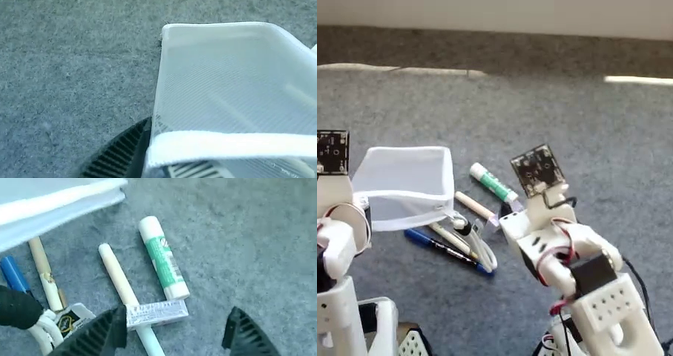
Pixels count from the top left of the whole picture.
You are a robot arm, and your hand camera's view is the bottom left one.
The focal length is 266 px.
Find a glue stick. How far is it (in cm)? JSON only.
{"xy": [162, 259], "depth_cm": 23.4}
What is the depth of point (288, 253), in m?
0.259
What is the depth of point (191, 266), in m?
0.250
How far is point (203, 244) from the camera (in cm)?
25.9
